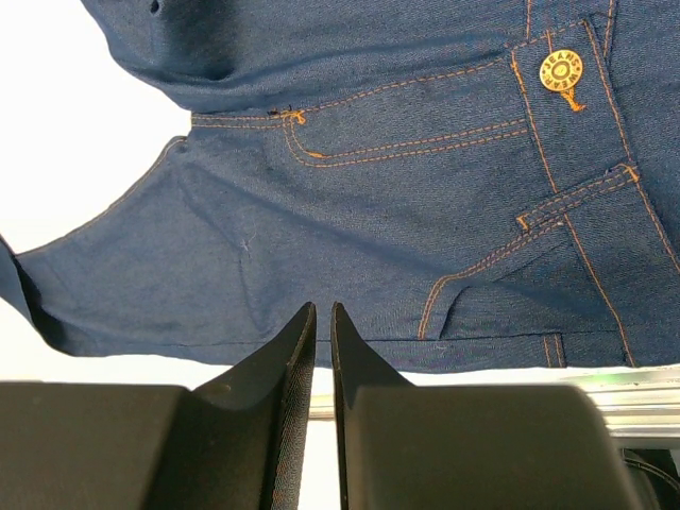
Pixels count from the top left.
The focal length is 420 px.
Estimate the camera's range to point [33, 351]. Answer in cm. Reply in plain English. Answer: Point [33, 351] is at a depth of 71.5 cm.
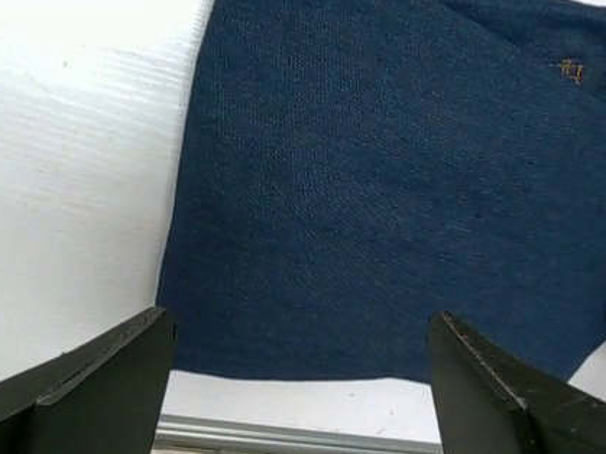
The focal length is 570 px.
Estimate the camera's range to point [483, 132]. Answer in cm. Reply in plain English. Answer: Point [483, 132] is at a depth of 31.6 cm.
